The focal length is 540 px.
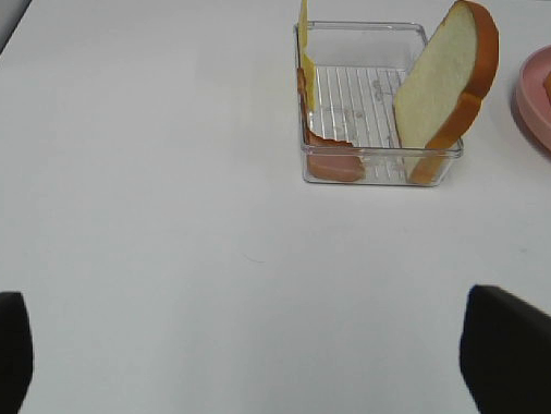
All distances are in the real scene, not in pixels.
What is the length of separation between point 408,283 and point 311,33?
287 millimetres

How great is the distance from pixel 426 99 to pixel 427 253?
0.14 m

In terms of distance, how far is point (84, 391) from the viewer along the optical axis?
34.9cm

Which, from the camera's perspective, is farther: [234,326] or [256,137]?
[256,137]

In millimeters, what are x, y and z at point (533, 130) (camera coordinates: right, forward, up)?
(244, 526, 73)

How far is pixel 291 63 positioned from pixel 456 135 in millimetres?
222

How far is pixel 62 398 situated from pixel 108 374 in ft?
0.10

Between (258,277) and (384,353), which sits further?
(258,277)

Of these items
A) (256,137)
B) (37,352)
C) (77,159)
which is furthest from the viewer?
(256,137)

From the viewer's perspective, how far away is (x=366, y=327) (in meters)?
0.39

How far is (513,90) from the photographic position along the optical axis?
58.1cm

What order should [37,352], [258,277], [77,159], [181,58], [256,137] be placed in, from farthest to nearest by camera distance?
[181,58] > [256,137] > [77,159] > [258,277] > [37,352]

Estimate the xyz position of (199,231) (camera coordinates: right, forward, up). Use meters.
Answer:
(-0.062, 0.436, -0.020)

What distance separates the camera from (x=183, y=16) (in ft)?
2.07

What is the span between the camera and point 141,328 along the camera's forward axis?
1.242ft

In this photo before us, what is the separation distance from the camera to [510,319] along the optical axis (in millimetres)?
106

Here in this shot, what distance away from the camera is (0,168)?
463 mm

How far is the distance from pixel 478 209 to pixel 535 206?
50mm

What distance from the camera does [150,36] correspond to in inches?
23.69

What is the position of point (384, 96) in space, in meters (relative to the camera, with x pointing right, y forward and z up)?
(0.113, 0.562, 0.115)

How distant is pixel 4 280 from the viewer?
15.52 inches

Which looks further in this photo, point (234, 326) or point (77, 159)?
point (77, 159)

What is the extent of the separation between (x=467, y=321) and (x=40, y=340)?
32.5 centimetres
